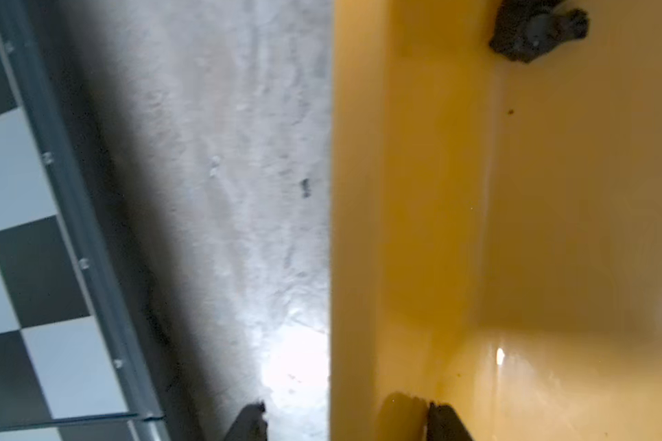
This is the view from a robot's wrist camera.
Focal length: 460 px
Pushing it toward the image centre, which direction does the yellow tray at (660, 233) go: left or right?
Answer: Left
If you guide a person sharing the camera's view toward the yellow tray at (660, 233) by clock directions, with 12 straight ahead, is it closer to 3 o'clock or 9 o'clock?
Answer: 3 o'clock
